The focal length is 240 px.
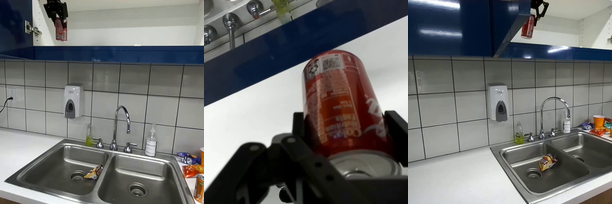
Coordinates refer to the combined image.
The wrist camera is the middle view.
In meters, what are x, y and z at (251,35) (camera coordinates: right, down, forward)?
(-0.199, -0.244, 0.858)

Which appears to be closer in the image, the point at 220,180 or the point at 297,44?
the point at 220,180

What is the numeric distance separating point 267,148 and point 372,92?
86 mm

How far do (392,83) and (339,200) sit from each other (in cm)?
23.9

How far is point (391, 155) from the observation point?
0.430 feet

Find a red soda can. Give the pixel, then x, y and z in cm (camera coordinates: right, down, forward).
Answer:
[340, 98], at (2.2, -0.2, 15.1)

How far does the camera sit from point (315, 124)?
14.6 cm

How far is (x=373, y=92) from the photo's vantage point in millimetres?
169

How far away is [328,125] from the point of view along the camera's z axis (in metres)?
0.140

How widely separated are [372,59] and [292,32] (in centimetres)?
9.0

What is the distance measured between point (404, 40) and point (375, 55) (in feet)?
0.100

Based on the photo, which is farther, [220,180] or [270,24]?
[270,24]

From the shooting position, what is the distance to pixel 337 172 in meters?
0.092

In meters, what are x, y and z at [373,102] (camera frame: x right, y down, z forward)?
(0.045, 0.000, 0.157)

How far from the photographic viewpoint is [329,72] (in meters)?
0.170

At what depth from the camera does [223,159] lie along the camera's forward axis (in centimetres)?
32.8

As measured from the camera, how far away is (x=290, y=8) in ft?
2.764

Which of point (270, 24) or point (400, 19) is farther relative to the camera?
point (270, 24)
